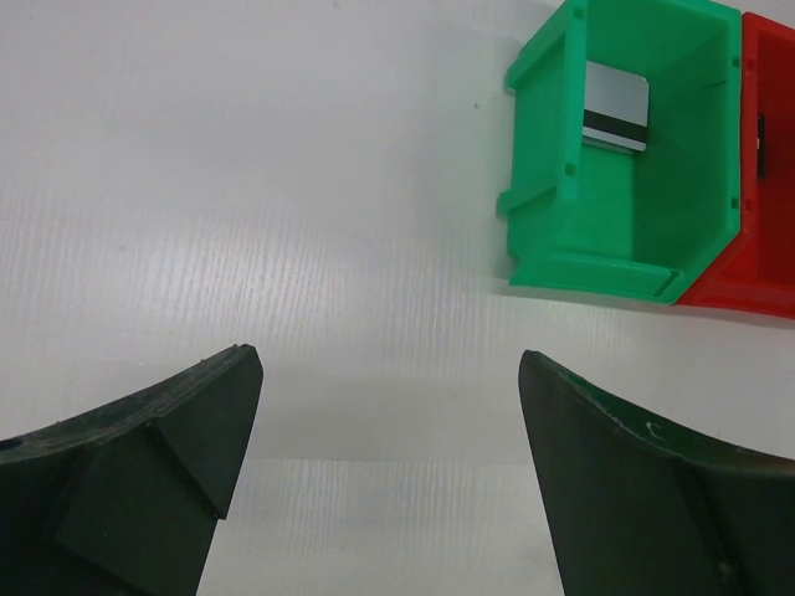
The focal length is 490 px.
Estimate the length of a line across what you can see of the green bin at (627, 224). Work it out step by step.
Real span ≈ 13.1 cm
Opposite edges: (514, 150), (738, 152)
Span in pixels = √((738 - 514)² + (152 - 150)²) = 224 px
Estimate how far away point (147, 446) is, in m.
0.09
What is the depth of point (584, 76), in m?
0.26
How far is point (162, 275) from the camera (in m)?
0.27
